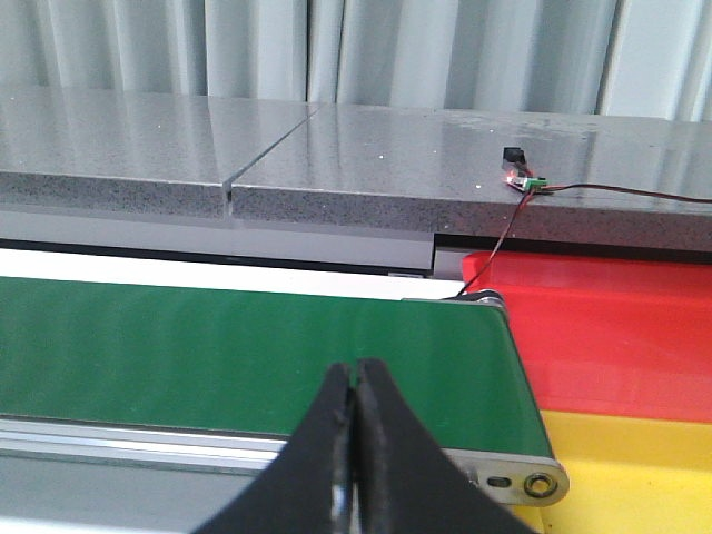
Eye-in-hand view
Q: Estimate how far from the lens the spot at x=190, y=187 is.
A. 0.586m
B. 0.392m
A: A
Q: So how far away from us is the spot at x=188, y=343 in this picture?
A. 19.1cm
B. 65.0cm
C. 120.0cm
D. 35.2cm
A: D
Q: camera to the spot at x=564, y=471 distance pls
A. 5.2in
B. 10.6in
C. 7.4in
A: B
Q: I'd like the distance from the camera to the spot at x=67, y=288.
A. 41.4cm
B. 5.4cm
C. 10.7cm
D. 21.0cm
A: A
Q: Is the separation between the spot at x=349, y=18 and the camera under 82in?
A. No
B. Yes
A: B
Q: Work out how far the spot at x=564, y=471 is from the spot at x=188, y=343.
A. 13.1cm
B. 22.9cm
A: B
